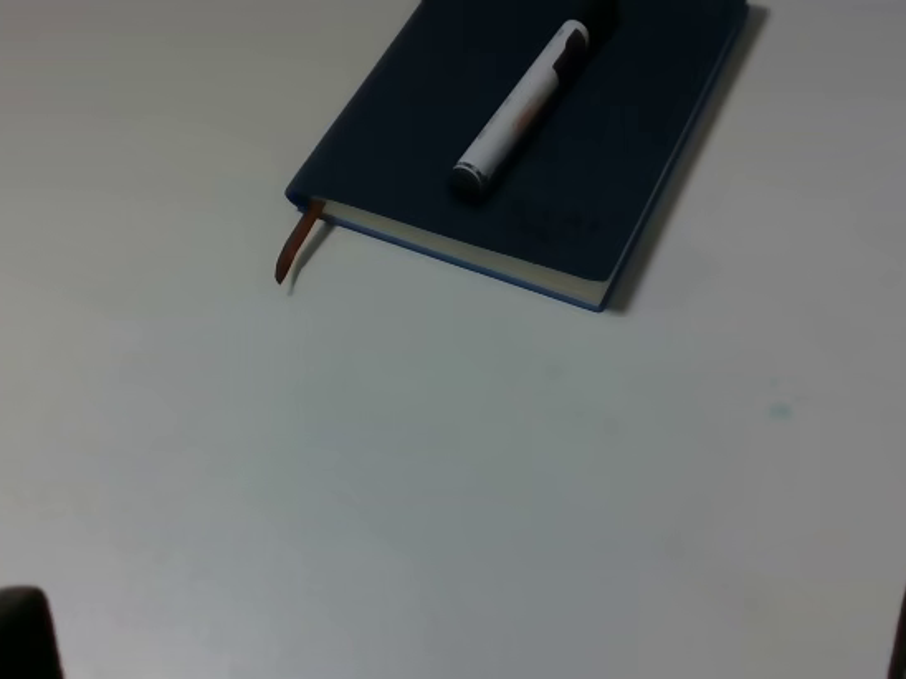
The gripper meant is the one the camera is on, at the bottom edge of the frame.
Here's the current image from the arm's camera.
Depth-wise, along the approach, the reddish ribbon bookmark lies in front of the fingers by 13.2 inches.
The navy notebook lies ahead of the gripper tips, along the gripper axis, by 12.4 inches.
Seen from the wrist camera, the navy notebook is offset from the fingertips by 2.0 inches to the right.
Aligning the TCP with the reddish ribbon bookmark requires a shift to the left.
